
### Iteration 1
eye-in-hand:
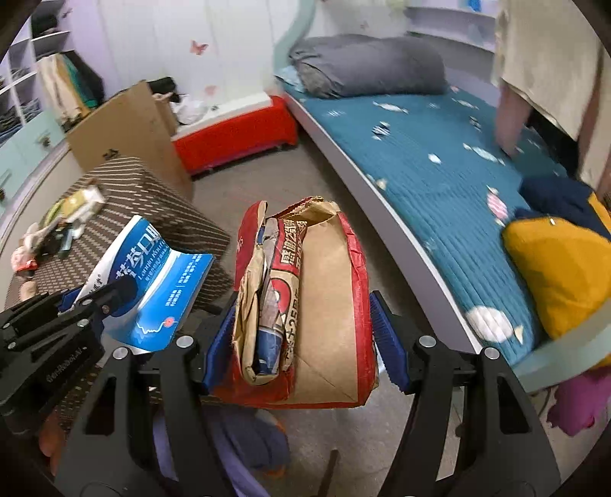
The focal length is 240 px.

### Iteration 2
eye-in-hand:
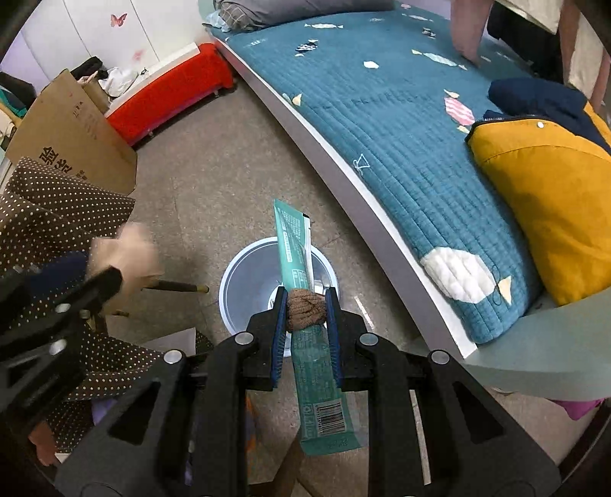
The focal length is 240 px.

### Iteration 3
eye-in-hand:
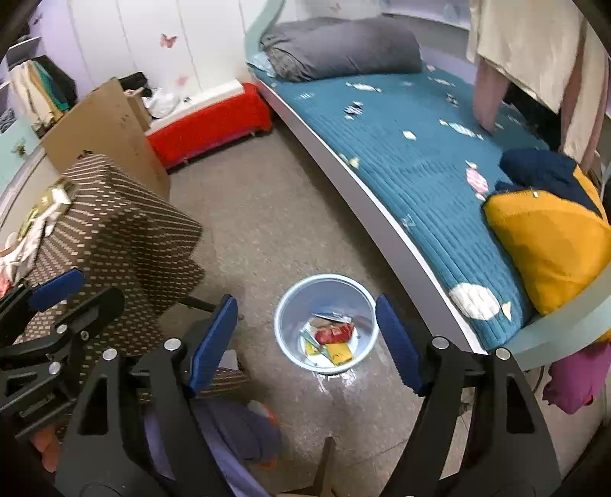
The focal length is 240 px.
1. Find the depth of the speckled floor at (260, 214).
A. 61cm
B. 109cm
B
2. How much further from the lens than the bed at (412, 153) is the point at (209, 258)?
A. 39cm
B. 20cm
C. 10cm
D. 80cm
A
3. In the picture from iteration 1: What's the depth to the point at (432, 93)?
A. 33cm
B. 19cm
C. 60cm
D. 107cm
D
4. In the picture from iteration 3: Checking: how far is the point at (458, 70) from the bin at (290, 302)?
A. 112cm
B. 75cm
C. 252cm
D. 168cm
D
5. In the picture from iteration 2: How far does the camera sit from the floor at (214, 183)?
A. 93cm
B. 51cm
A
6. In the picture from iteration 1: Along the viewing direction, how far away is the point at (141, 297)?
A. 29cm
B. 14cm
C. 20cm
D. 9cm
B
